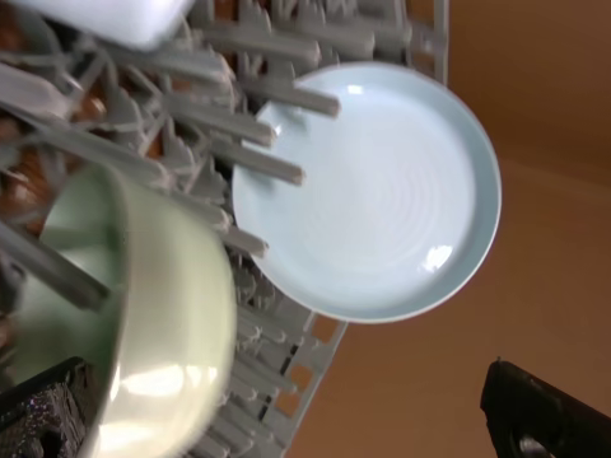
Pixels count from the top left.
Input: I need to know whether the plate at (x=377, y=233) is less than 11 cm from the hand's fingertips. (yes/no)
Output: No.
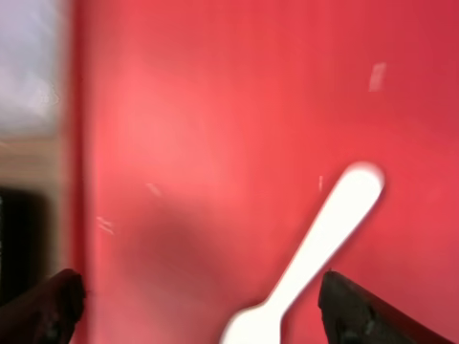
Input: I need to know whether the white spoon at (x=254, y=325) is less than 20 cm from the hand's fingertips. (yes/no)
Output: Yes.
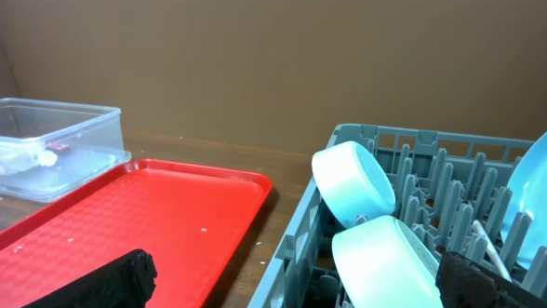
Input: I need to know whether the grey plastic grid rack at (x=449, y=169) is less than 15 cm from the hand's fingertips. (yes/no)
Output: No.
